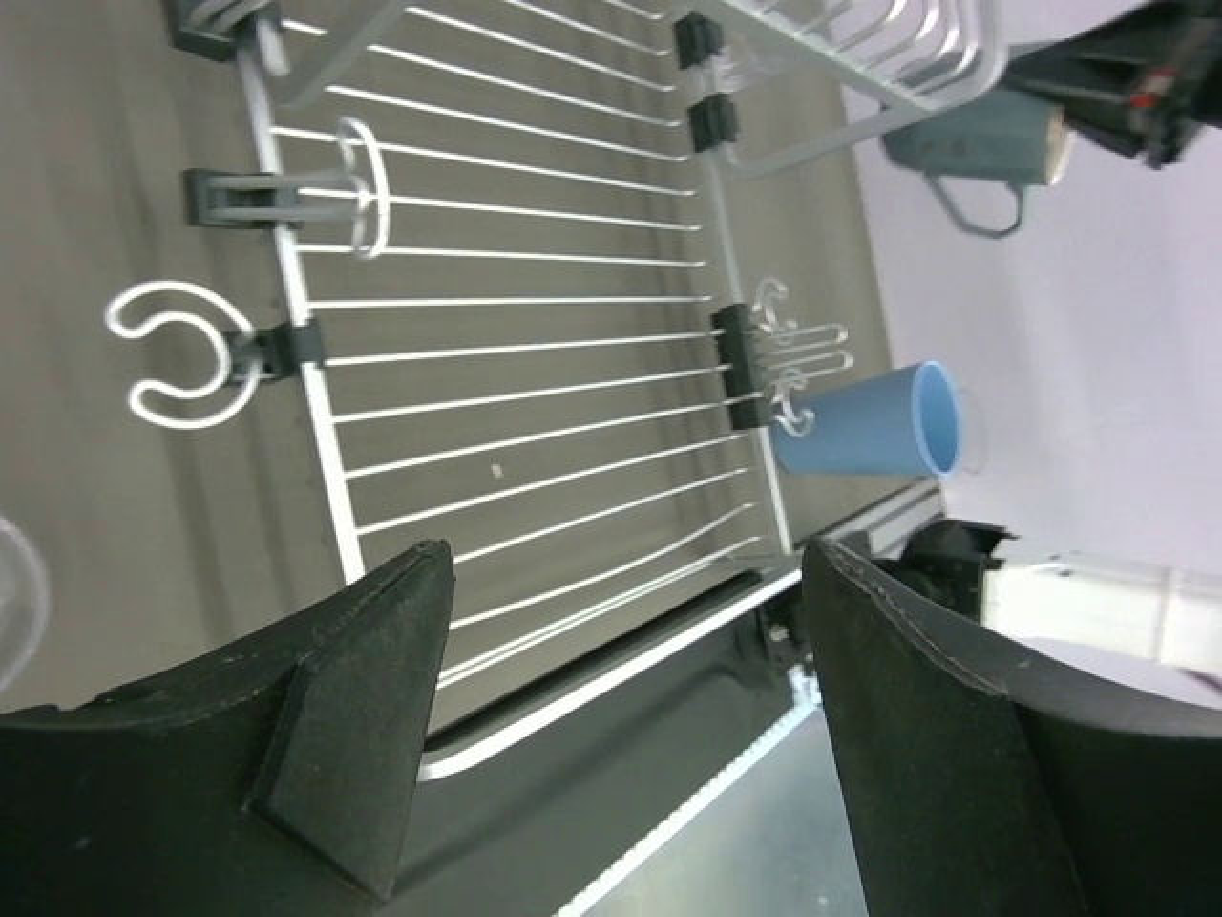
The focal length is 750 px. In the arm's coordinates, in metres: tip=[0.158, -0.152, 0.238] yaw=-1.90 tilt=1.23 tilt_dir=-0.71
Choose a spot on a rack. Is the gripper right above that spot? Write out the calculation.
Rack: pixel (514, 383)
Where the gripper would land: (228, 582)
Gap right in the picture ≈ 0.143 m
Gap up in the picture ≈ 0.116 m
Picture right, in the arm's axes = (cos(yaw), sin(yaw)) = (cos(-1.90), sin(-1.90)) = (-0.323, -0.946)
Picture up, in the arm's axes = (-sin(yaw), cos(yaw)) = (0.946, -0.323)
Move = gap right × picture right + gap up × picture up = 0.143 × (-0.323, -0.946) + 0.116 × (0.946, -0.323) = (0.064, -0.173) m
Goal = tip + move = (0.158, -0.152) + (0.064, -0.173) = (0.222, -0.325) m
Length of the move = √(0.064² + (-0.173)²) = 0.184 m
Lined up (within 0.02 m)? 0.184 ≥ 0.02, so no
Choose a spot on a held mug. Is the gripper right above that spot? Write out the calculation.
Held mug: pixel (984, 144)
Where the gripper would land: (228, 582)
Gap right in the picture ≈ 0.345 m
Gap up in the picture ≈ 0.272 m
Picture right, in the arm's axes = (cos(yaw), sin(yaw)) = (cos(-1.90), sin(-1.90)) = (-0.323, -0.946)
Picture up, in the arm's axes = (-sin(yaw), cos(yaw)) = (0.946, -0.323)
Move = gap right × picture right + gap up × picture up = 0.345 × (-0.323, -0.946) + 0.272 × (0.946, -0.323) = (0.146, -0.414) m
Goal = tip + move = (0.158, -0.152) + (0.146, -0.414) = (0.304, -0.566) m
Length of the move = √(0.146² + (-0.414)²) = 0.439 m
Lined up (within 0.02 m)? 0.439 ≥ 0.02, so no
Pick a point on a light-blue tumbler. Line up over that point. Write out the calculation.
Light-blue tumbler: pixel (869, 421)
Where the gripper would land: (228, 582)
Gap right in the picture ≈ 0.404 m
Gap up in the picture ≈ 0.126 m
Picture right, in the arm's axes = (cos(yaw), sin(yaw)) = (cos(-1.90), sin(-1.90)) = (-0.323, -0.946)
Picture up, in the arm's axes = (-sin(yaw), cos(yaw)) = (0.946, -0.323)
Move = gap right × picture right + gap up × picture up = 0.404 × (-0.323, -0.946) + 0.126 × (0.946, -0.323) = (-0.011, -0.423) m
Goal = tip + move = (0.158, -0.152) + (-0.011, -0.423) = (0.147, -0.575) m
Length of the move = √((-0.011)² + (-0.423)²) = 0.423 m
Lined up before the move (within 0.02 m)? 0.423 ≥ 0.02, so no
